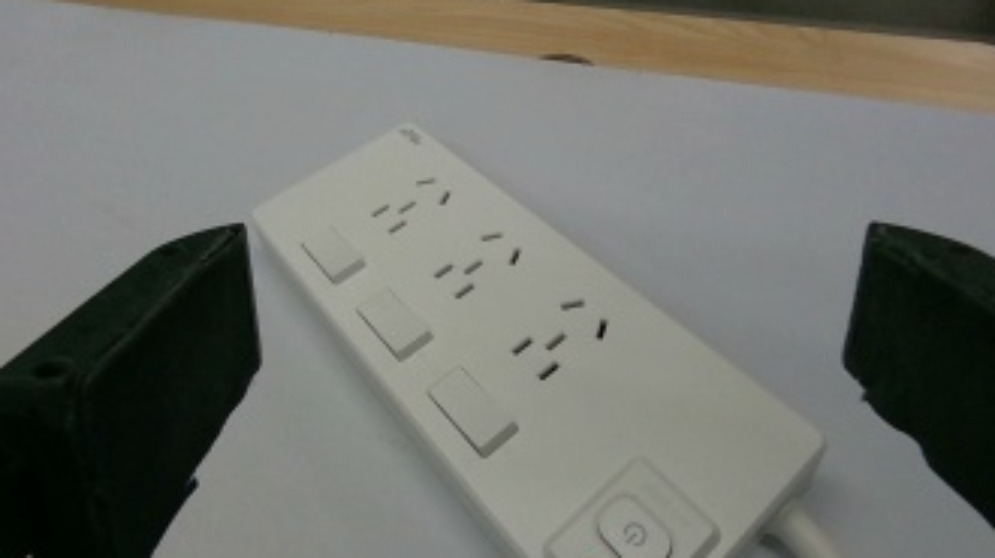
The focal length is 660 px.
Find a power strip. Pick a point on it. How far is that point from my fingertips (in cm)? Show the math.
Where the fingertips would meet: pixel (545, 243), depth ≈ 11.2 cm
Power strip: pixel (619, 453), depth ≈ 18.4 cm
Forward = object depth - fingertip depth = 18.4 - 11.2 = 7.2 cm
Right of the fingertips ≈ 2.7 cm
Down from the fingertips ≈ 6.4 cm
Total distance = √(forward² + right² + down²) = √(7.2² + 2.7² + 6.4²) = 10.0 cm
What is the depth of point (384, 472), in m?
0.21
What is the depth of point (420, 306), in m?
0.23
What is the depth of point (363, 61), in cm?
39.6
